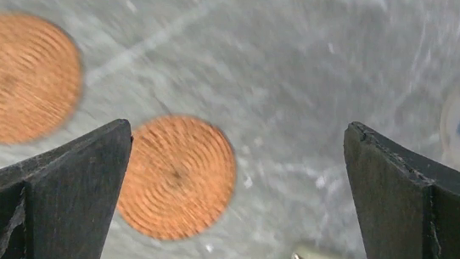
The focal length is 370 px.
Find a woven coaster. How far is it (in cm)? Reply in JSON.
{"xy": [8, 69], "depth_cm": 27.8}
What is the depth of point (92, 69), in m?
0.30
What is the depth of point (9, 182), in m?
0.08
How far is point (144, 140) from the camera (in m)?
0.31
